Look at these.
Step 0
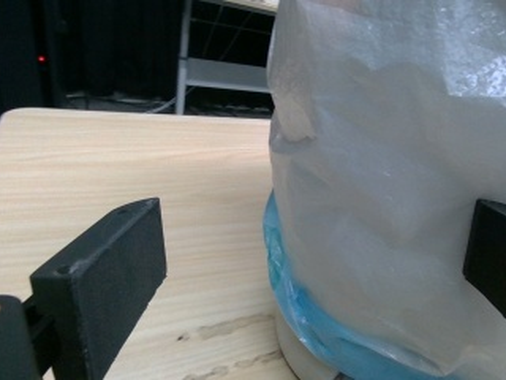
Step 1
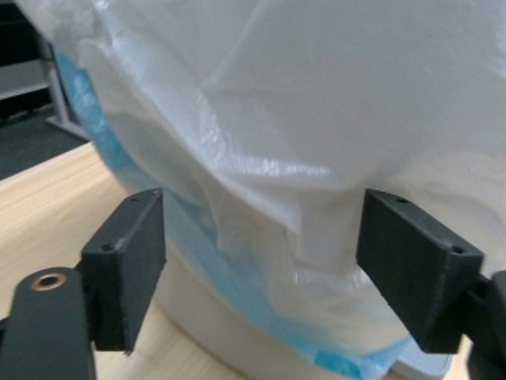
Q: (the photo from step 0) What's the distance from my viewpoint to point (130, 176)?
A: 31.2 centimeters.
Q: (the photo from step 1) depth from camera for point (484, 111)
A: 8.2 centimeters.
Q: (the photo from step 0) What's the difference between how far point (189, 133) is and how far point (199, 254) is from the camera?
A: 16.0 centimeters.
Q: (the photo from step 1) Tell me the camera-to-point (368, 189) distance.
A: 9.7 centimeters.
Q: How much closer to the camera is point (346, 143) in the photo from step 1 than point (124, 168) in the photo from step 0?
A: 23.0 centimeters.
